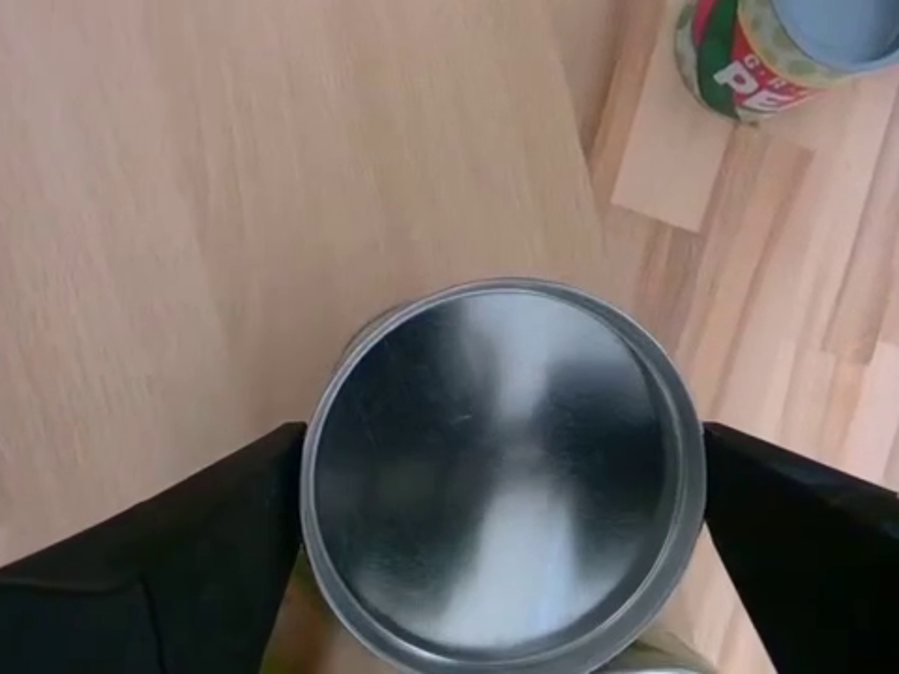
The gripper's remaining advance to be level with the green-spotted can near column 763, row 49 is 13.9cm.
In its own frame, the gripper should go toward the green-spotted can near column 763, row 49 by 9.9cm right and 7.8cm up.
